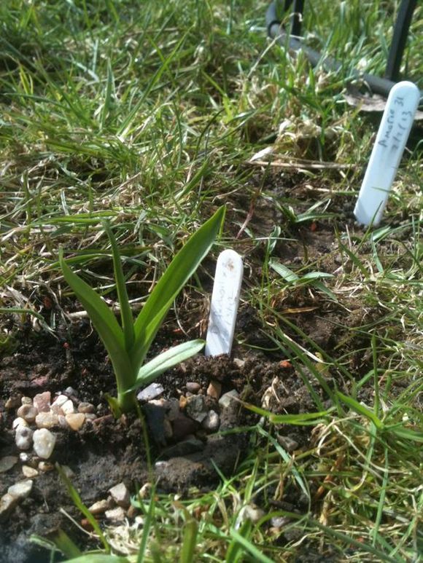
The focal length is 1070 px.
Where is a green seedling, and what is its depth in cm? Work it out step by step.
Position in the image: (149, 317)
Edges: (109, 402), (222, 207)
Size in the image = √((222 − 109)² + (402 − 207)²) = 225 px
True size ≈ 11.9 cm
Depth = focal length × true size ÷ size in the image = 1070 × 11.9 ÷ 225 = 56.6 cm
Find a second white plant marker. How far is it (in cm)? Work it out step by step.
Position in the image: (387, 152)
Edges: (364, 223), (409, 82)
Size in the image = √((409 − 364)² + (223 − 82)²) = 148 px
True size ≈ 9.7 cm
Depth = focal length × true size ÷ size in the image = 1070 × 9.7 ÷ 148 = 70.1 cm
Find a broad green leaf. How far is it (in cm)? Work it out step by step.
Position in the image: (174, 282)
Edges: (130, 355), (221, 207)
Size in the image = √((221 − 130)² + (355 − 207)²) = 174 px
True size ≈ 9.2 cm
Depth = focal length × true size ÷ size in the image = 1070 × 9.2 ÷ 174 = 56.6 cm
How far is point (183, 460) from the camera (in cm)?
57.3
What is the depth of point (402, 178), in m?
0.767
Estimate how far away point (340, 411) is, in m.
0.569
